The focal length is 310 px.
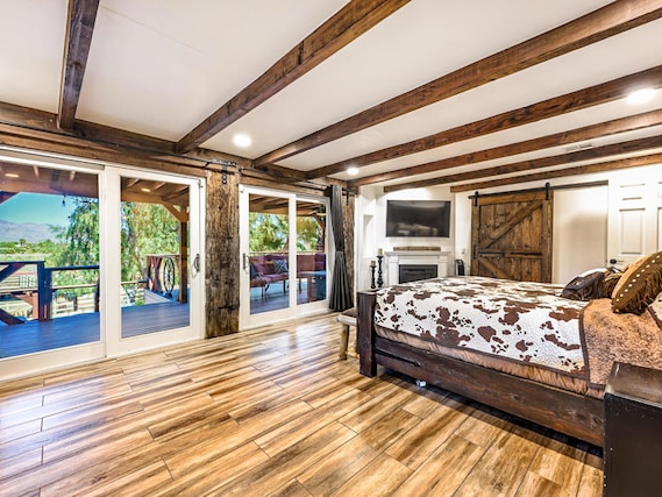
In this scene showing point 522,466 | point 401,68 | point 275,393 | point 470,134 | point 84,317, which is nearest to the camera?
point 522,466

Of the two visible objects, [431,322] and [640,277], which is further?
[431,322]

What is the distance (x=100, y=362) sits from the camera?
10.7ft

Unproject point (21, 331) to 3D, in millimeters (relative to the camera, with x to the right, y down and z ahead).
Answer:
(-3187, 853, 3278)

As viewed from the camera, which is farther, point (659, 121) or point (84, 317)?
point (84, 317)

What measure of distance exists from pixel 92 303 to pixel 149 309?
1185mm

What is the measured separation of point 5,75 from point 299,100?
2.14 meters

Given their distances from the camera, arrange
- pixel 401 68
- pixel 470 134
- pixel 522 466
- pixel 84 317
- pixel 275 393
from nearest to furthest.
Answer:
pixel 522 466 < pixel 401 68 < pixel 275 393 < pixel 470 134 < pixel 84 317

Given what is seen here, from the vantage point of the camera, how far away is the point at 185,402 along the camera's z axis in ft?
7.99

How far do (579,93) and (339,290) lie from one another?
4.12 metres

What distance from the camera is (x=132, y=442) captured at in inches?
77.0

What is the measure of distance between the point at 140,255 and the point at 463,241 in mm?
5681

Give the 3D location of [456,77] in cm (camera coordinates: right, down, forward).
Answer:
(89, -120, 213)

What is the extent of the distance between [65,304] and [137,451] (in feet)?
7.79

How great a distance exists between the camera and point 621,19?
4.81 ft

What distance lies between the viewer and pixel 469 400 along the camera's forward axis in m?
2.40

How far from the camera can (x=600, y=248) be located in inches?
186

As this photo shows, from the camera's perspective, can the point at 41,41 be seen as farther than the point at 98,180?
No

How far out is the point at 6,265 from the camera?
114 inches

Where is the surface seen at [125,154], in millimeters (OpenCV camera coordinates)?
(-2220, -1020, 3397)

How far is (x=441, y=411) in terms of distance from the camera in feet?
7.40

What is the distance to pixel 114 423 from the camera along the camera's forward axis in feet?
7.12

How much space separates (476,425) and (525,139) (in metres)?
3.19
